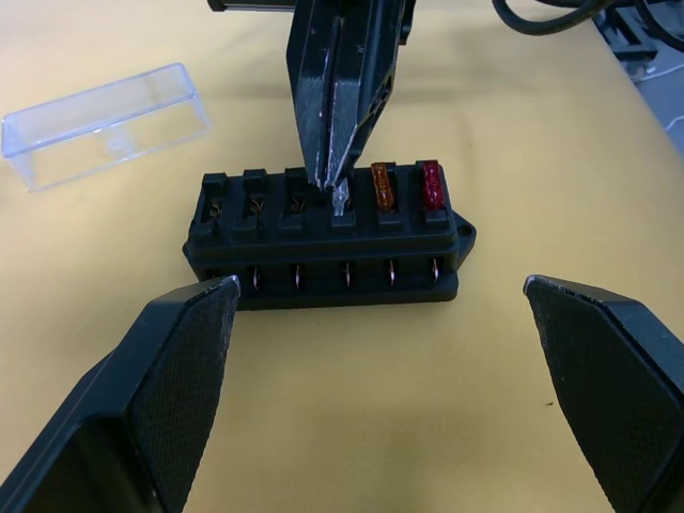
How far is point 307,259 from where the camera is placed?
14.1 cm

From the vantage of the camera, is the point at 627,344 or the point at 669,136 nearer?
the point at 627,344

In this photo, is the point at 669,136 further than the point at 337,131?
Yes

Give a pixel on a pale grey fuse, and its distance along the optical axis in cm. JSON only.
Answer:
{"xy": [340, 201], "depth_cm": 14.0}

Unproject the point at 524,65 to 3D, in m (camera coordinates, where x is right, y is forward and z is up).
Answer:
(0.101, 0.227, 0.105)

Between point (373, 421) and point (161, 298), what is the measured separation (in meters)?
0.072

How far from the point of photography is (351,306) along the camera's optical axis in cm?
14.8

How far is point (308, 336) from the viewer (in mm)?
141

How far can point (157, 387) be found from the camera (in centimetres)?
6.2

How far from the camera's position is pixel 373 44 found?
0.404 ft

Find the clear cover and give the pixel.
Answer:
[105,123]

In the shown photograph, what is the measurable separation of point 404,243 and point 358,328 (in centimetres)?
3.2

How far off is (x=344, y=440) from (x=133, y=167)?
164mm

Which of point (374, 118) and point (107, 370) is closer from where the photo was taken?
point (107, 370)

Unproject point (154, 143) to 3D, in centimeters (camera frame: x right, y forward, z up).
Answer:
(-9.3, 21.1, 5.7)

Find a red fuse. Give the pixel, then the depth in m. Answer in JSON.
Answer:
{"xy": [430, 185], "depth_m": 0.137}

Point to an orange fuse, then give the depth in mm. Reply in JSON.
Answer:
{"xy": [383, 187], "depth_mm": 130}

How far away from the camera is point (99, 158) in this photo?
0.682 feet

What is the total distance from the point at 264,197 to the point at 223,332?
68 mm

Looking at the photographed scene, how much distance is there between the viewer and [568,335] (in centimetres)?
8.4

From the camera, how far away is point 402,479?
0.111 m
